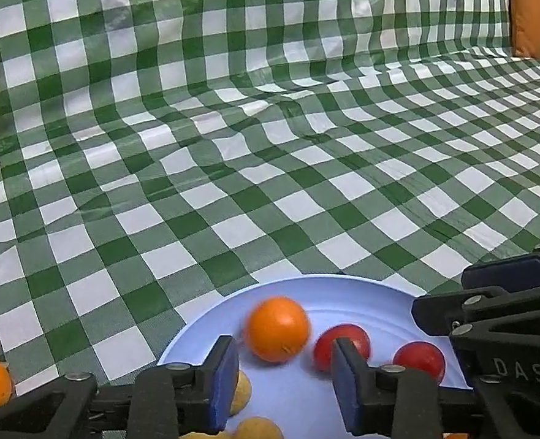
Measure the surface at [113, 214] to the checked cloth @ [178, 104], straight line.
The Euclidean distance from the surface at [113, 214] to the checked cloth @ [178, 104] measures 0.215m.
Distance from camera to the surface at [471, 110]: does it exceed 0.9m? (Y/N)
N.
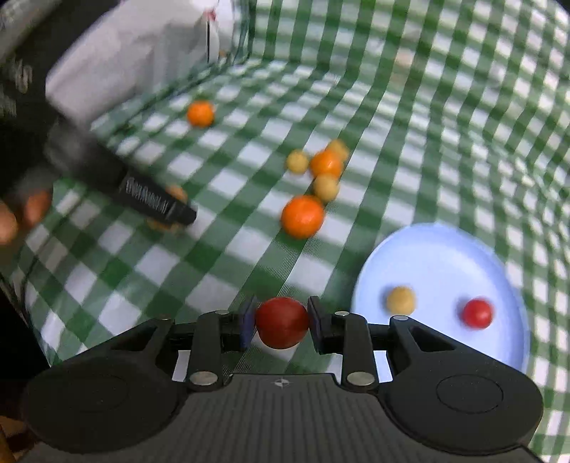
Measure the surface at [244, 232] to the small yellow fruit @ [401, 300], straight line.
The Euclidean distance from the surface at [244, 232] to the small yellow fruit @ [401, 300] measures 0.154m.
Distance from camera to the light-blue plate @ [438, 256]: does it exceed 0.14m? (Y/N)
Y.
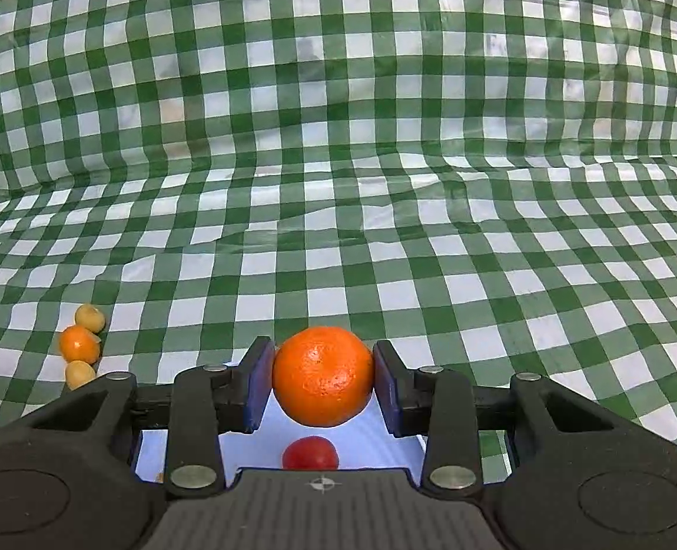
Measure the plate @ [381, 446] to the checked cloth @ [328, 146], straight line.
The Euclidean distance from the plate @ [381, 446] to the checked cloth @ [328, 146] measures 0.412m.
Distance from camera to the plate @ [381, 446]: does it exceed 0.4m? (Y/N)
N.
